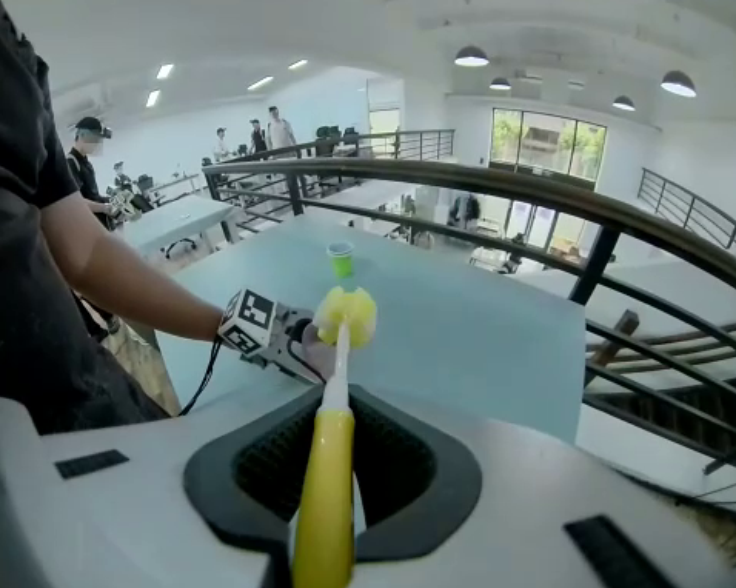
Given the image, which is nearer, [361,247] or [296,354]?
[296,354]

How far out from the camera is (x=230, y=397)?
38.1 centimetres

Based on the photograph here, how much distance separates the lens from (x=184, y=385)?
1.274 feet

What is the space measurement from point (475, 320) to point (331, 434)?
0.544 meters

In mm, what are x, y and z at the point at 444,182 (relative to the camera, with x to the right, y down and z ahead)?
(269, -375, 731)

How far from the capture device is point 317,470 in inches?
2.63

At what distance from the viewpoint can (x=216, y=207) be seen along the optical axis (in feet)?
4.766

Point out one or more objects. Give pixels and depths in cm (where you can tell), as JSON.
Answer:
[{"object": "railing", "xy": [539, 187], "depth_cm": 56.8}, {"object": "brush", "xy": [322, 499]}]

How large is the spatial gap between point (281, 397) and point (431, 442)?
404mm

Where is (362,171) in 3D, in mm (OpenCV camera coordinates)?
(-13, -509, 889)

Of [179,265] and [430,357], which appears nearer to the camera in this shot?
[430,357]

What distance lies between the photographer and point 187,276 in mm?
701

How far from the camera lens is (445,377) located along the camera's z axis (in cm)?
44.0

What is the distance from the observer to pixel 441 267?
72.0 cm

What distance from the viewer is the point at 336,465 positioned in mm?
69

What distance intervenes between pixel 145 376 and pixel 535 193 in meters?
2.315

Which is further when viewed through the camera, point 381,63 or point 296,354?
point 381,63

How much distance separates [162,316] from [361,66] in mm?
4488
